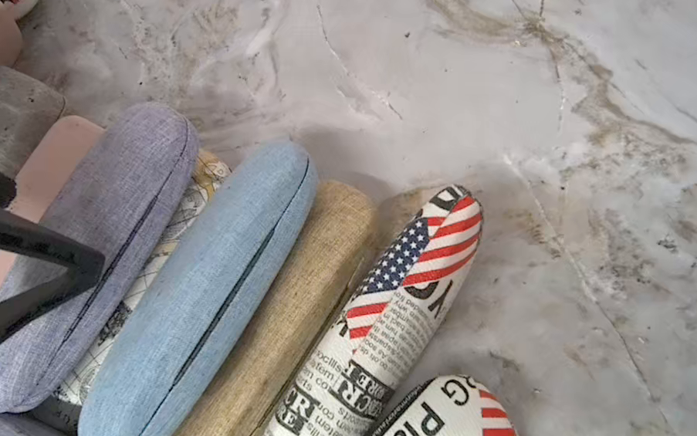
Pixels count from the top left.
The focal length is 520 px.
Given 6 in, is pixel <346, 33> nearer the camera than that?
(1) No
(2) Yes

(1)

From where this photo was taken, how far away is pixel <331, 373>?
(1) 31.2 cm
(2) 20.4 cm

(2)

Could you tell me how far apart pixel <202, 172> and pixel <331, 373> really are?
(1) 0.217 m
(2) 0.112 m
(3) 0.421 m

(2)

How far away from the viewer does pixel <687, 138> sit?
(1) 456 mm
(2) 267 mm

(2)

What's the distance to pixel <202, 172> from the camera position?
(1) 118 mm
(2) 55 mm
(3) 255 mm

(3)

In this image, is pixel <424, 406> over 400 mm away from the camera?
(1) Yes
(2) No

(2)

